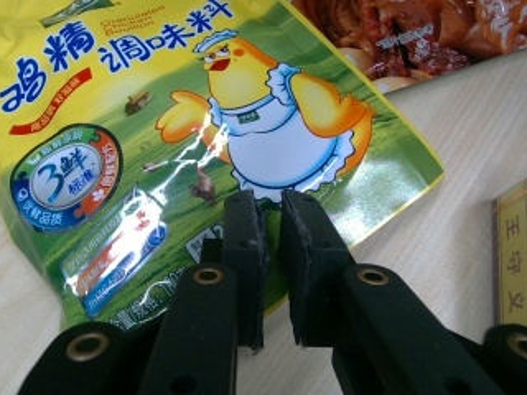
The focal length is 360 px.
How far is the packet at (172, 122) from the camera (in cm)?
14.0
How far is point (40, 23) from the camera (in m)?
0.160
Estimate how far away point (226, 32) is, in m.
0.145
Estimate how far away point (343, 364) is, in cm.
7.0
